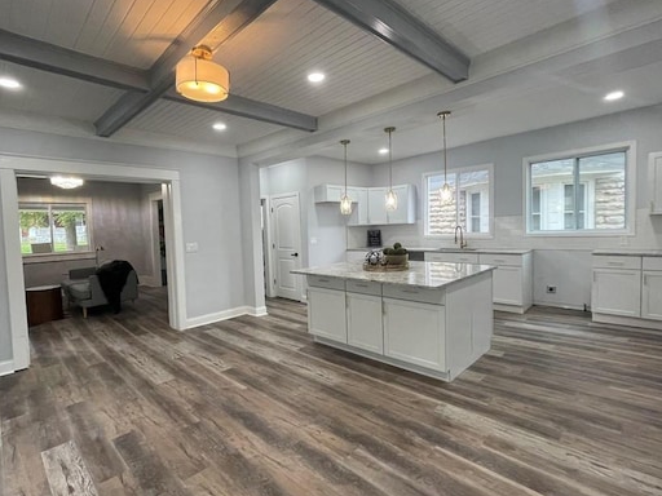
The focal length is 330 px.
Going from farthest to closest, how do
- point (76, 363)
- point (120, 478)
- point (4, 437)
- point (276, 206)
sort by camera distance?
point (276, 206), point (76, 363), point (4, 437), point (120, 478)

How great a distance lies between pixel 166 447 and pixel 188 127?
139 inches

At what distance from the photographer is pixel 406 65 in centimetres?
281

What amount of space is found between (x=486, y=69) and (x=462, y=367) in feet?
8.59

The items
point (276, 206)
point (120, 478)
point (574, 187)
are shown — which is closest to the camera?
point (120, 478)

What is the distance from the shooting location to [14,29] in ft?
6.50

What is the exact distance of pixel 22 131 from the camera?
11.0 ft

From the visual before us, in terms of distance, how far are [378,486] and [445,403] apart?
1.04 meters

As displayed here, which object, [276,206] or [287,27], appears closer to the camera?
[287,27]

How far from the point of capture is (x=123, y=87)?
257 cm

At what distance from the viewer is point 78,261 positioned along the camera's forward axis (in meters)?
7.17

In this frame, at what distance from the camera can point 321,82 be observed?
3.03m

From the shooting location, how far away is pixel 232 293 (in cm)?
533

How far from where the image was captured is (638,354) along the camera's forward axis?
356cm

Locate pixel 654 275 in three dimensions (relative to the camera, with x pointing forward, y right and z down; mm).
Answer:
(4202, 3805, 320)

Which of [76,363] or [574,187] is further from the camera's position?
[574,187]

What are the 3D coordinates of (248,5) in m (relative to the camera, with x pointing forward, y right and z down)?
(1.75, -0.45, -1.32)

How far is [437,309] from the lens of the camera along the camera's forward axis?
2.94m

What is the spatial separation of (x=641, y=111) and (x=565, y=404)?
415cm

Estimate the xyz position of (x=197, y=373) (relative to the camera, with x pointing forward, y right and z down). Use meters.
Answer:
(3.23, -1.34, 1.24)

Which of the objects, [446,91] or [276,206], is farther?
[276,206]

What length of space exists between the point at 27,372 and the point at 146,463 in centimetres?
242

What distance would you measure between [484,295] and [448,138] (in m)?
2.91
